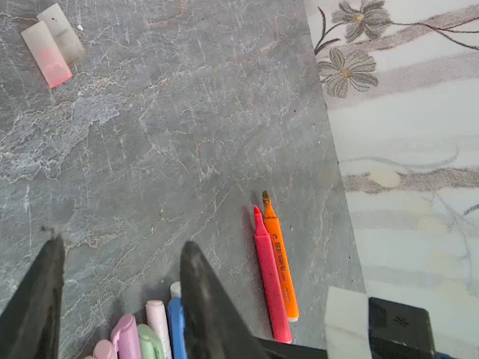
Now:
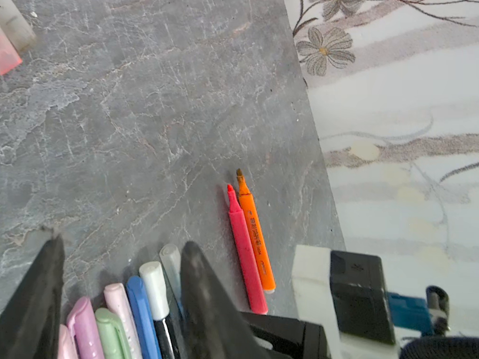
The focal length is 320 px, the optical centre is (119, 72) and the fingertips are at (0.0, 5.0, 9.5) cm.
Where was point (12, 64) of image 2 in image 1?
[63, 78]
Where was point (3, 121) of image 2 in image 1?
[50, 134]
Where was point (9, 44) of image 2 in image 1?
[61, 58]
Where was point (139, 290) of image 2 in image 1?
[176, 312]
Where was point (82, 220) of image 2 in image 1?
[119, 238]
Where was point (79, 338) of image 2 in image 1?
[122, 354]
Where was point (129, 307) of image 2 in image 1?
[167, 326]
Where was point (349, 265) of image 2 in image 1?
[391, 317]
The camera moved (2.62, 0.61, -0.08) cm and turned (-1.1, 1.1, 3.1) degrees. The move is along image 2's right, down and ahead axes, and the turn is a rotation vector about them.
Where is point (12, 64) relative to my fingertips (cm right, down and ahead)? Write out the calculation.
In image 1: (63, 78)
Lens distortion: small
Corrected for the turn = (63, 78) rotated by (1.1, -1.1, -3.1) degrees = (57, 75)
Disparity in x = 57 - 12 = 45 px
Pixels from centre = 57 - 119 = -62 px
Depth = (focal length * move right - pixels from centre * move ahead) / disparity = (320 * 2.62 - (-62) * (-0.08)) / 45 = (838.4 - 4.96) / 45 = 833.44 / 45 = 18.5 cm
Right of the camera = (x - centre x) * depth / focal length = (12 - 119) * 18.5 / 320 = -6.2 cm
Down from the camera = (y - centre y) * depth / focal length = (64 - 72) * 18.5 / 320 = -0.5 cm
From the fingertips = (right, down, depth) - fingertips = (-6.2, -0.5, 18.5) - (0.0, 5.0, 9.5) = (-6.2, -5.5, 9.0) cm
Between the fingers? no
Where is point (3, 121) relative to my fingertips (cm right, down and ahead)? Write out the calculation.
In image 1: (50, 134)
Lens distortion: small
Corrected for the turn = (50, 134) rotated by (1.1, -1.1, -3.1) degrees = (47, 132)
Disparity in x = 47 - 3 = 44 px
Pixels from centre = 47 - 119 = -72 px
Depth = (focal length * move right - pixels from centre * move ahead) / disparity = (320 * 2.62 - (-72) * (-0.08)) / 44 = (838.4 - 5.76) / 44 = 832.64 / 44 = 18.9 cm
Right of the camera ≈ -6.9 cm
Down from the camera ≈ 2.7 cm
From the fingertips = (right, down, depth) - fingertips = (-6.9, 2.7, 18.9) - (0.0, 5.0, 9.5) = (-6.9, -2.3, 9.4) cm
Between the fingers? no
